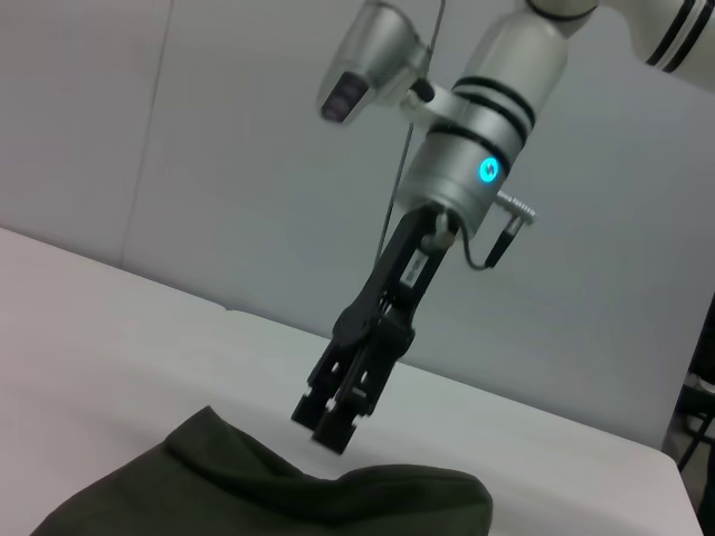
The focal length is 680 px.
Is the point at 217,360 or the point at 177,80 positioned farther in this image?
the point at 177,80

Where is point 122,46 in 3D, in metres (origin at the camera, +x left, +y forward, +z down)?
(0.307, 0.927, -0.305)

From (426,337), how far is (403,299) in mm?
449

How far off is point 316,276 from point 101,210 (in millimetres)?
332

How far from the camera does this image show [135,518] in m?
0.393

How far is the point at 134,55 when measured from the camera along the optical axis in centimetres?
92.2

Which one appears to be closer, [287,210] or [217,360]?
[217,360]

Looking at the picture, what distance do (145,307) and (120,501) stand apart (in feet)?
1.432

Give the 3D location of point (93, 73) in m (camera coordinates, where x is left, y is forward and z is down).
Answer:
(0.353, 0.944, -0.274)

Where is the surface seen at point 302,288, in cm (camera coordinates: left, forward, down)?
(6.3, 89.2, 2.2)

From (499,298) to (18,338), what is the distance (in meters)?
0.521

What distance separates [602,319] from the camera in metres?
0.792

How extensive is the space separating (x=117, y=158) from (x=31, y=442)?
57.7 centimetres

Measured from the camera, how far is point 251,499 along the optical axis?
0.440 m

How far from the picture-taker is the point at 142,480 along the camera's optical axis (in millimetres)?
433

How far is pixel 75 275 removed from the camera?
88.0 cm

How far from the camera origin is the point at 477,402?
772mm

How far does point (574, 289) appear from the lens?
797mm

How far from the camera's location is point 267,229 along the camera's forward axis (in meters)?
0.897

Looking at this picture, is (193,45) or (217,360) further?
(193,45)

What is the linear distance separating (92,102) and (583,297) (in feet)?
2.294
